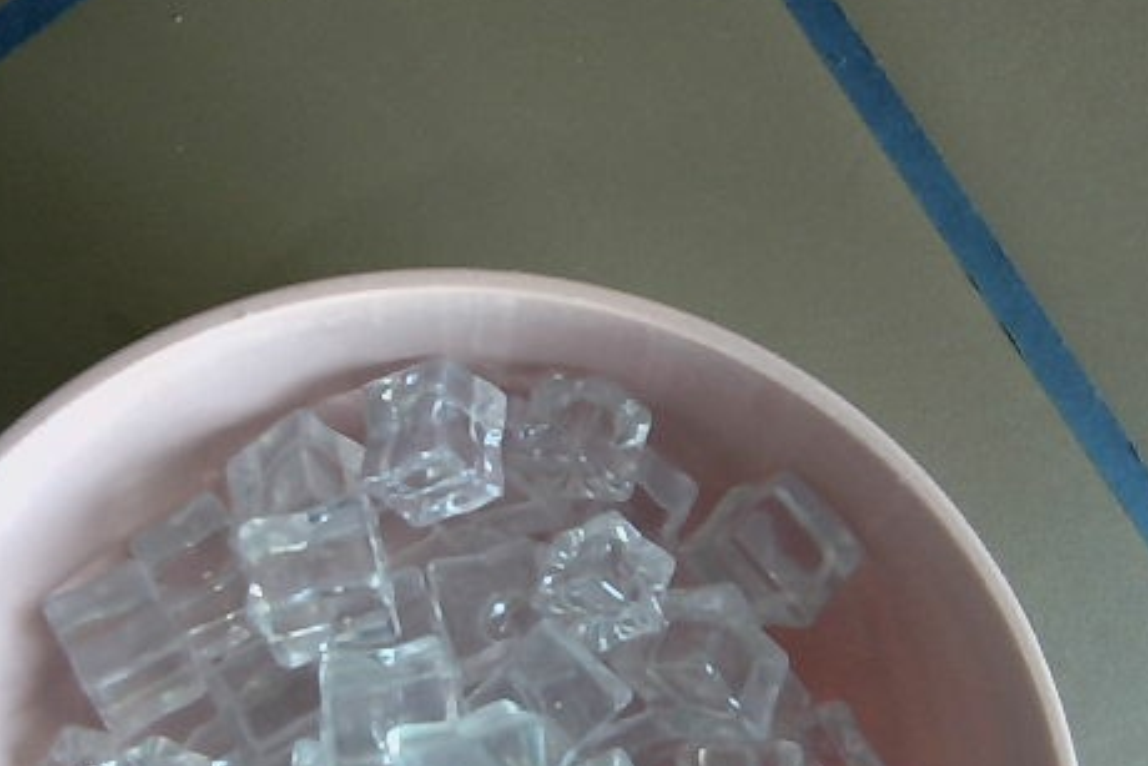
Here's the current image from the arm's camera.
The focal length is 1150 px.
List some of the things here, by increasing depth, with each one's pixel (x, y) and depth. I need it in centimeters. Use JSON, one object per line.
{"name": "clear plastic ice cube", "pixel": [435, 430], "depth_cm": 21.1}
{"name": "clear plastic ice cube", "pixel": [550, 672], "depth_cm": 21.5}
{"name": "clear plastic ice cube", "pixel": [298, 462], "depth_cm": 21.7}
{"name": "clear plastic ice cube", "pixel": [787, 550], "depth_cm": 21.7}
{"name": "clear plastic ice cube", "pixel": [600, 577], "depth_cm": 21.8}
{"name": "clear plastic ice cube", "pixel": [712, 652], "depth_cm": 21.9}
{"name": "clear plastic ice cube", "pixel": [580, 437], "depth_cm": 22.0}
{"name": "clear plastic ice cube", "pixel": [133, 664], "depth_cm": 22.1}
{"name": "clear plastic ice cube", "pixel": [188, 557], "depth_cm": 22.6}

